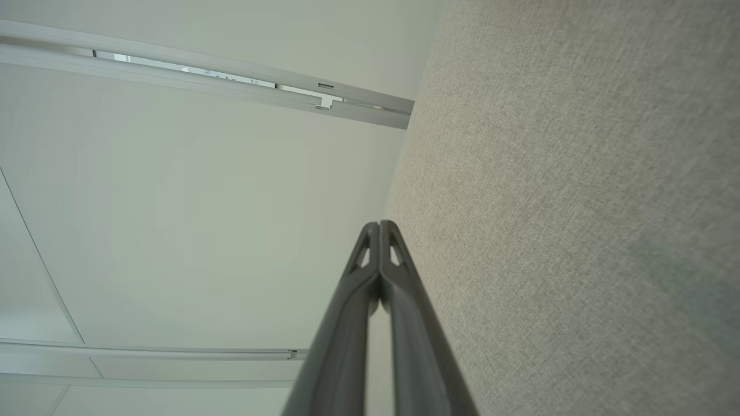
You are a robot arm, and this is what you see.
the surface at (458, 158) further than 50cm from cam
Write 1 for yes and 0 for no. 0
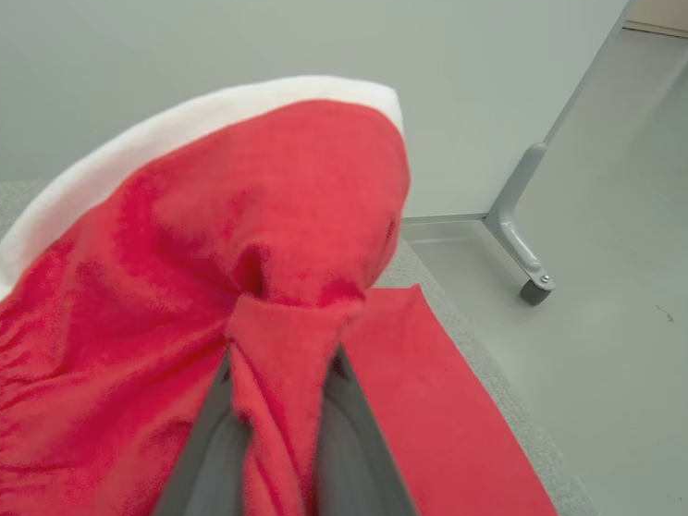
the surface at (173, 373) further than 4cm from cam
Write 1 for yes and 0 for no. 1
